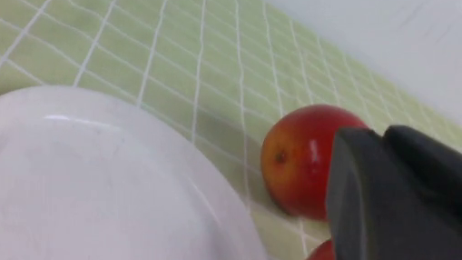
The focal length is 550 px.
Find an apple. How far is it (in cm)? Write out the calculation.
Position in the image: (299, 158)
Edges: (282, 209), (328, 105)
Size in the image = √((328 − 282)² + (209 − 105)²) = 114 px
Physical size ≈ 8.0 cm
Depth = focal length × physical size ÷ size in the image = 550 × 8.0 ÷ 114 = 38.6 cm
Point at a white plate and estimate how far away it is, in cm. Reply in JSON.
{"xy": [82, 182], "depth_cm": 30.5}
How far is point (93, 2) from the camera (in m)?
0.48
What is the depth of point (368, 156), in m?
0.10
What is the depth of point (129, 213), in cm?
30.9
